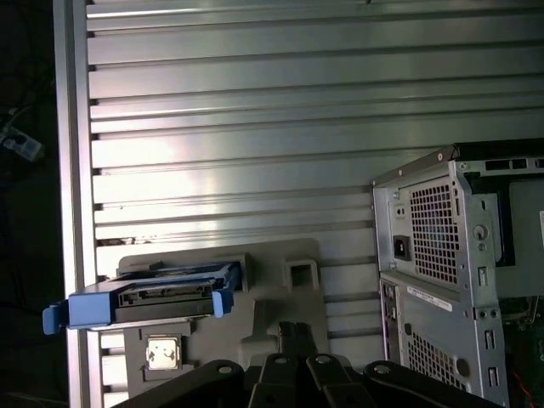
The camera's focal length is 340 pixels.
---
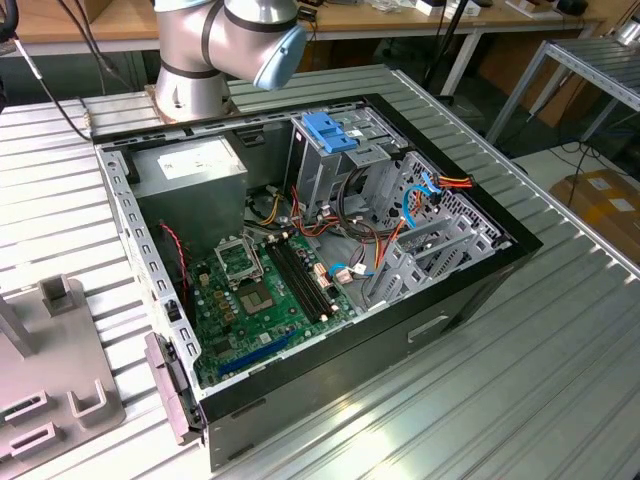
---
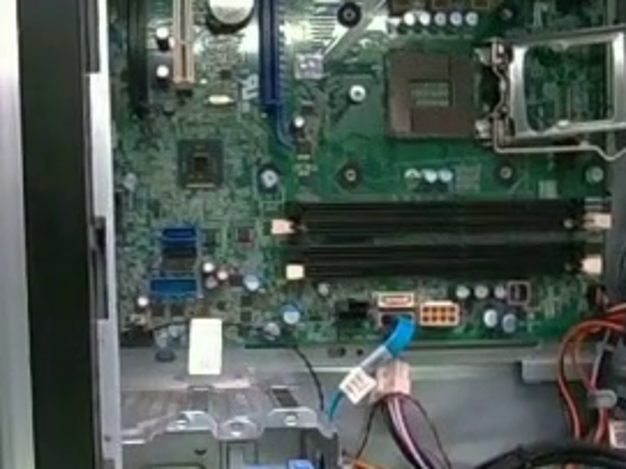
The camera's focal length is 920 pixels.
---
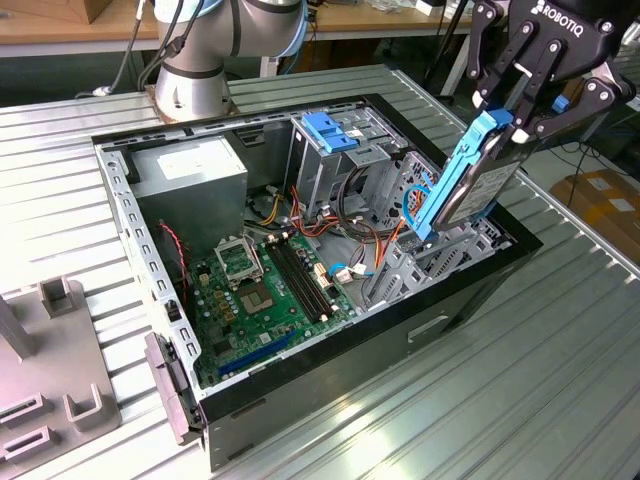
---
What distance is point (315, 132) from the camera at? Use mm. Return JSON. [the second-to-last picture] {"value_mm": 445}
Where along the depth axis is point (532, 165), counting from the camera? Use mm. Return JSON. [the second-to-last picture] {"value_mm": 457}
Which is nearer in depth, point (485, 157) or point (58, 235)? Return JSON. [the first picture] {"value": "point (485, 157)"}
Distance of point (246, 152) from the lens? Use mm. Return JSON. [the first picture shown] {"value_mm": 380}
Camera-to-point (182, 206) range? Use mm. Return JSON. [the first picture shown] {"value_mm": 375}
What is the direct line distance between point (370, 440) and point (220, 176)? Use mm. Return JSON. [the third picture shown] {"value_mm": 149}
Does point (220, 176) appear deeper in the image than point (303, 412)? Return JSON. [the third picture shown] {"value": true}
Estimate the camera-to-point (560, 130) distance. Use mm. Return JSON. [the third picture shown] {"value_mm": 443}
